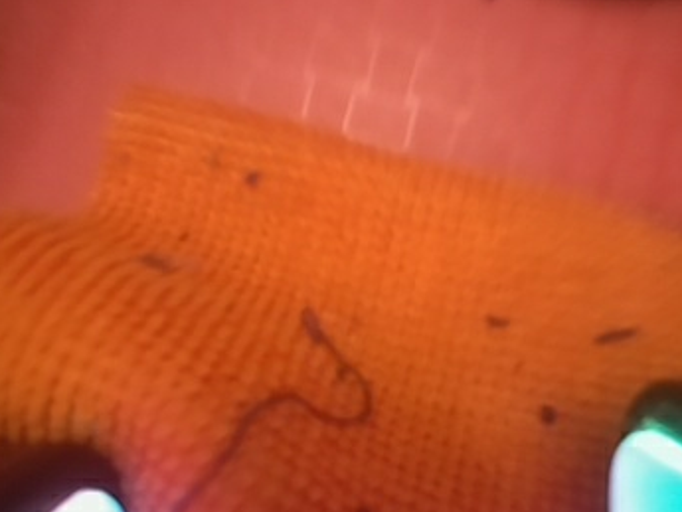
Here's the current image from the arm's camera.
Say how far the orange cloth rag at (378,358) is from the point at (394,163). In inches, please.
Looks like 1.2 inches.
